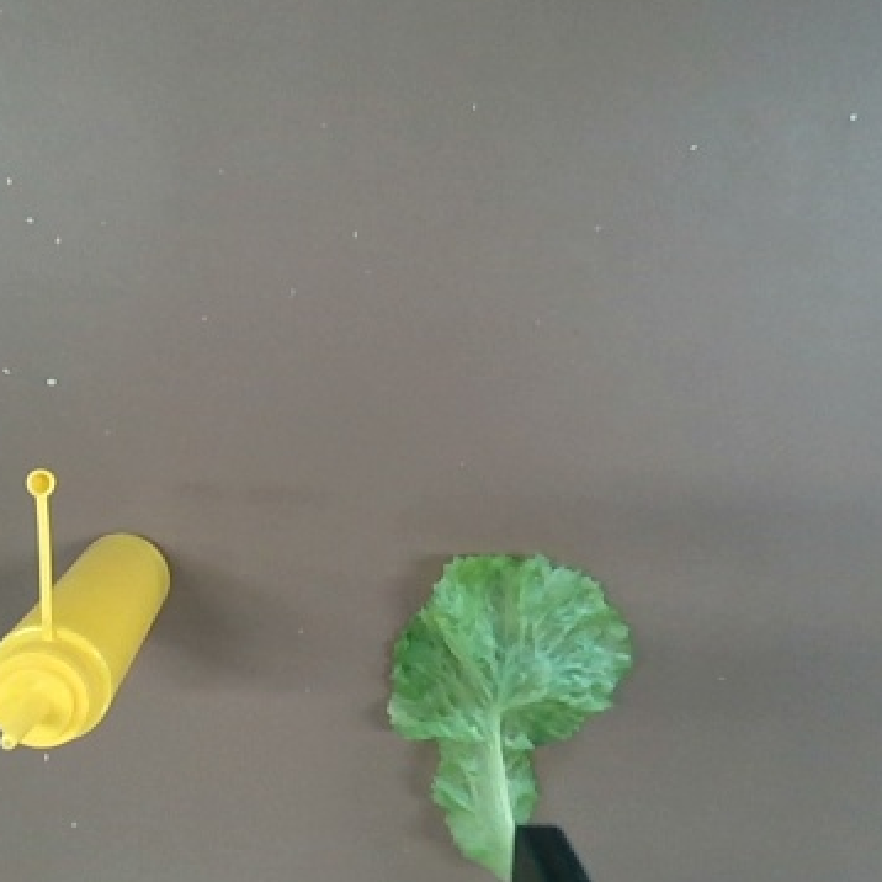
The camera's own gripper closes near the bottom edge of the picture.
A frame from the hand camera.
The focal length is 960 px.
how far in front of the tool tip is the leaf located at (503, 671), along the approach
Approx. 303 millimeters.
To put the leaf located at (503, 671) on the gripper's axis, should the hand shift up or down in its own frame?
Down.
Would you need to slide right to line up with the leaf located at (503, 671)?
Yes.
